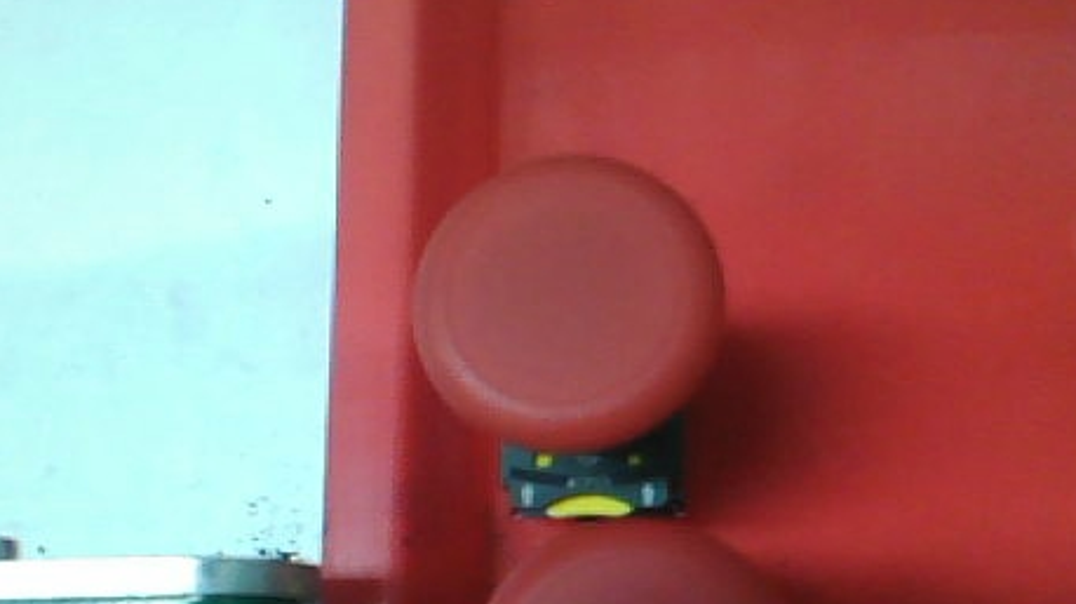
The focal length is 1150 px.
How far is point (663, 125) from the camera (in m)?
0.230
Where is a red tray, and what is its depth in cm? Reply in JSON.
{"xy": [980, 165], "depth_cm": 22.0}
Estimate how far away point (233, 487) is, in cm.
22.7
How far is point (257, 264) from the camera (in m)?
0.236
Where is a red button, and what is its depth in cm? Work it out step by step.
Position in the image: (569, 283)
Endpoints: (414, 304), (720, 304)
Apparent size = 720 - 414 = 306 px
True size ~ 3.8 cm
Depth = focal length * true size / apparent size = 1150 * 3.8 / 306 = 14.3 cm
